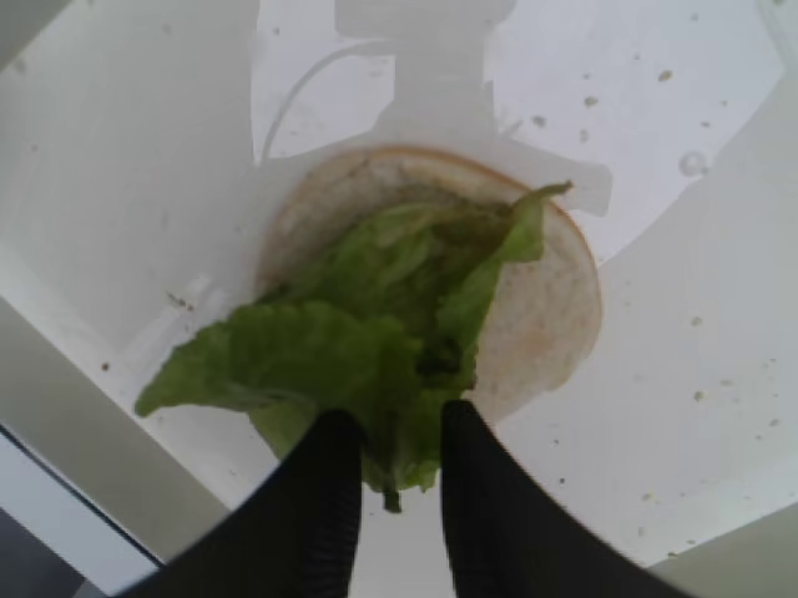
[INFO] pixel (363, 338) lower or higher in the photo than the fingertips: higher
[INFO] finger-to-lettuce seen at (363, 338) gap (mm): 25
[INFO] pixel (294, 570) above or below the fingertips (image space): below
